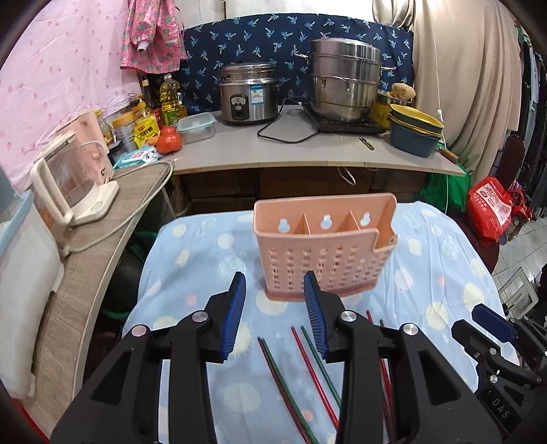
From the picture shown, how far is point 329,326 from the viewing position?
0.072 metres

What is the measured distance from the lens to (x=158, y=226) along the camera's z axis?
2.187 ft

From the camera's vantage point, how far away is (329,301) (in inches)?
3.48

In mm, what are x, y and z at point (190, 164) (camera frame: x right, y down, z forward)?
(-249, -172, 579)

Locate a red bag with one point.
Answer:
[492, 204]

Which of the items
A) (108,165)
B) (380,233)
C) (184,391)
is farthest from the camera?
(108,165)

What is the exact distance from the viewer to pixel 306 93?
3.176ft

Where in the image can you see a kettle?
[75, 184]

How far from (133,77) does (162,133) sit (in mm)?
433

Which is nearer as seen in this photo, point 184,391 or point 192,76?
point 184,391

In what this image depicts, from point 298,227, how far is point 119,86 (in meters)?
1.019

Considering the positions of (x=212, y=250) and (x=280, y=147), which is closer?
(x=212, y=250)

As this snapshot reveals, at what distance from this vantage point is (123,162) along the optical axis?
56.6 cm

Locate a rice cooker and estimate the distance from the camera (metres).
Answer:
(247,92), 0.669 metres

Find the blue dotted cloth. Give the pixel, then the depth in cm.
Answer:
(427, 273), 30.7 cm

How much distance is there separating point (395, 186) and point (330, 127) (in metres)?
0.362

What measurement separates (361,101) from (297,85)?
17.87 inches

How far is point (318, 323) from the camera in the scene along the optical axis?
8.0 cm

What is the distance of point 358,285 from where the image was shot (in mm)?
295

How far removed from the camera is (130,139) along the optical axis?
62.7cm

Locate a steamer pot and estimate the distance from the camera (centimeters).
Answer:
(345, 79), 55.4 centimeters

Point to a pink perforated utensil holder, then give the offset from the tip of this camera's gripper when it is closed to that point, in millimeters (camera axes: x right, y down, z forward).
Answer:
[325,252], offset (59, 1, 103)

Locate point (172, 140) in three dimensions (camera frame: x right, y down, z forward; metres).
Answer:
(-0.348, -0.275, 0.621)
